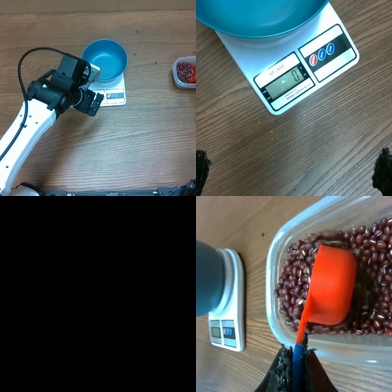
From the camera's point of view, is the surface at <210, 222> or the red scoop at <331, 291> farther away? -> the surface at <210, 222>
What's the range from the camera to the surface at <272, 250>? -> 17.6 cm
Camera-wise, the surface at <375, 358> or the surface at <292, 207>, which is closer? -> the surface at <375, 358>
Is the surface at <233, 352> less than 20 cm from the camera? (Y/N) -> N
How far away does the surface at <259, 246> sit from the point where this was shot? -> 34.3 cm
